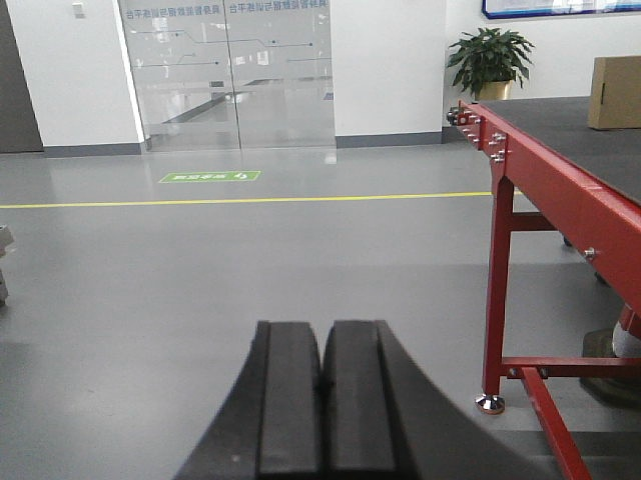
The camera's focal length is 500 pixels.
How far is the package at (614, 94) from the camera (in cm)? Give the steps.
Actual size ≈ 15.6 cm
Edge pixels: (614, 57), (614, 128)
Size in the image = 128 - 57 = 71 px
Distance = focal length * actual size / size in the image = 500 * 15.6 / 71 = 109.9 cm
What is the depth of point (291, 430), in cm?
8.4
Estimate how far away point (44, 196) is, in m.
3.483
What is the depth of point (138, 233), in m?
2.715
